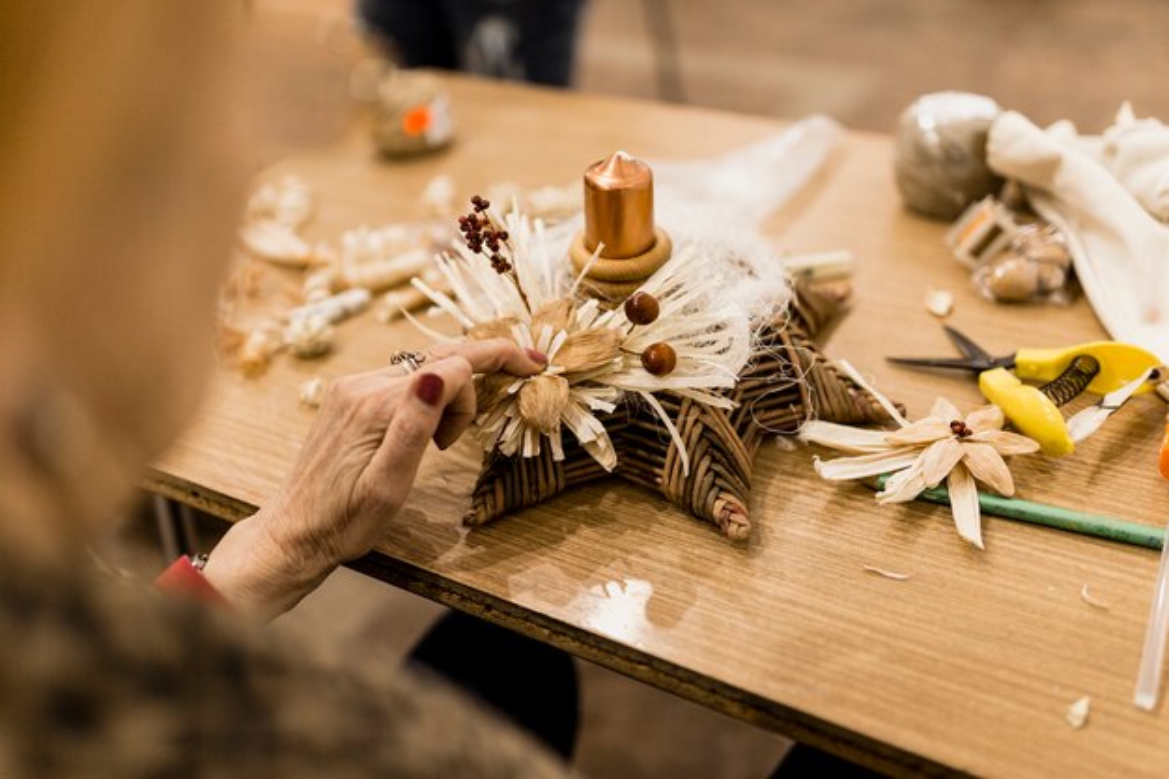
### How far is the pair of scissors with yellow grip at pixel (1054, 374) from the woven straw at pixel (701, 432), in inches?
About 8.0 inches.

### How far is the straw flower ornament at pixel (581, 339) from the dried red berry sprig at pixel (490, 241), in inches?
About 2.7 inches.

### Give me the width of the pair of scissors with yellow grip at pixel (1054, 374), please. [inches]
About 2.1 inches.

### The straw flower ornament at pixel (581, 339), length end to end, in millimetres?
About 170 millimetres.

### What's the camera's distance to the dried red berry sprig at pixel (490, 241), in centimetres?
About 82.0 centimetres.

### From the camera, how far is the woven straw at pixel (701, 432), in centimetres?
About 80.8 centimetres.

